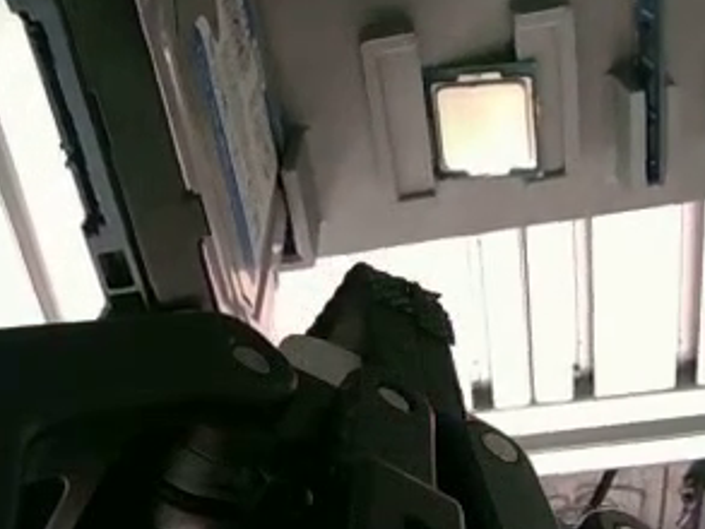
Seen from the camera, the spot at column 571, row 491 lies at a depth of 55.9 inches.
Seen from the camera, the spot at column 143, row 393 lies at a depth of 3.8 inches.
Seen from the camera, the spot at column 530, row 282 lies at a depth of 14.2 inches.
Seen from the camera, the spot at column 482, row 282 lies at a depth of 14.3 inches.
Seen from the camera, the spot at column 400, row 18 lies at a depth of 12.2 inches.
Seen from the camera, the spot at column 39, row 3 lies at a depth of 6.5 inches.
